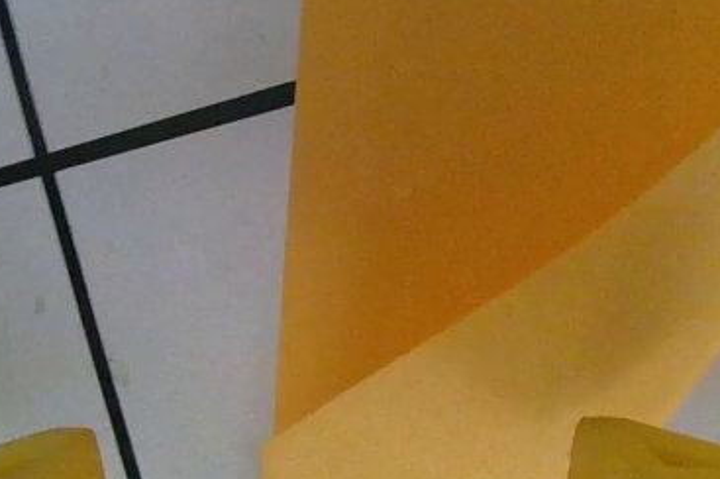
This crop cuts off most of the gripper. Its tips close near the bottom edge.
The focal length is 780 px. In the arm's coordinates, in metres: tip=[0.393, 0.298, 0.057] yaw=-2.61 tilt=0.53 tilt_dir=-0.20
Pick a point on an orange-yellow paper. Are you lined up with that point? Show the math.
Orange-yellow paper: pixel (571, 152)
Going straight down, the gripper lands at: (423, 364)
Error right in the image: about 0.023 m
Error up in the image: about 0.035 m
Image right, in the arm's axes = (cos(yaw), sin(yaw)) = (cos(-2.61), sin(-2.61)) = (-0.862, -0.507)
Image up, in the arm's axes = (-sin(yaw), cos(yaw)) = (0.507, -0.862)
Move = error right * image right + error up * image up = 0.023 * (-0.862, -0.507) + 0.035 * (0.507, -0.862) = (-0.002, -0.042) m
New position = tip + move = (0.393, 0.298) + (-0.002, -0.042) = (0.391, 0.256) m
Distance to move = sqrt((-0.002)^2 + (-0.042)^2) = 0.042 m
Lined up (within 0.02 m)? 0.042 >= 0.02, so no
